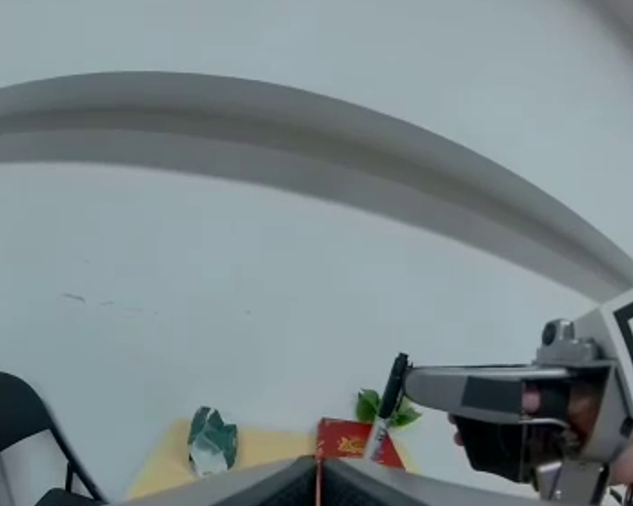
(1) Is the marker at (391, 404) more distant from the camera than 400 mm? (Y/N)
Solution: N
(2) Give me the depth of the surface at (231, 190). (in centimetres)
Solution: 64.8 cm
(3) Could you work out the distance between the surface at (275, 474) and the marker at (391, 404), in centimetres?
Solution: 12.2 cm
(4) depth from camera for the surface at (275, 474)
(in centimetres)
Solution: 7.3 cm
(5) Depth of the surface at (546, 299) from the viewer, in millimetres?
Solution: 767 mm
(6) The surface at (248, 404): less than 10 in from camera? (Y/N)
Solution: N
